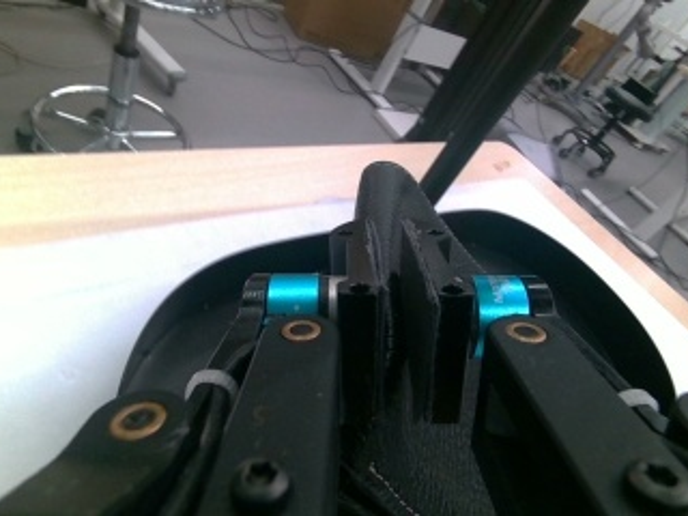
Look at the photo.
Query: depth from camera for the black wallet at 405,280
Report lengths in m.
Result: 0.097 m
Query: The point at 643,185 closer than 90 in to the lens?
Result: No
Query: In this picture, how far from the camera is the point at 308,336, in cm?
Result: 7.0 cm
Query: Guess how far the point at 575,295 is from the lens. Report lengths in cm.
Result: 30.3 cm
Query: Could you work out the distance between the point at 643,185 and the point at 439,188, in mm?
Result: 3358 mm
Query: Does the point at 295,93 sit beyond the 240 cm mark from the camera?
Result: No
